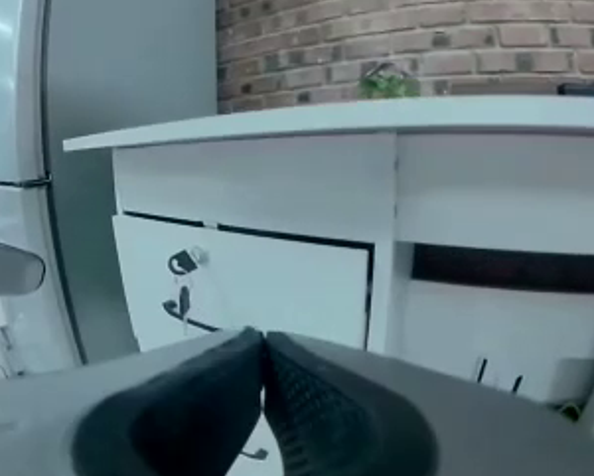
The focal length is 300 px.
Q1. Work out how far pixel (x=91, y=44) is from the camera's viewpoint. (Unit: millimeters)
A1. 407 mm

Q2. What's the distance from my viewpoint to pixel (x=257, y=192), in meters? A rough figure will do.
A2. 0.24 m

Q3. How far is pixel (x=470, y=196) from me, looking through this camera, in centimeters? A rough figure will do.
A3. 19 cm

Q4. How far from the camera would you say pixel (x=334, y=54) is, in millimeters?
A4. 673 mm

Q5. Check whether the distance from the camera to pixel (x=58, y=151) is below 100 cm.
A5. yep

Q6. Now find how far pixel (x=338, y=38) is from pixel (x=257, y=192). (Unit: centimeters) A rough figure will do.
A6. 64 cm

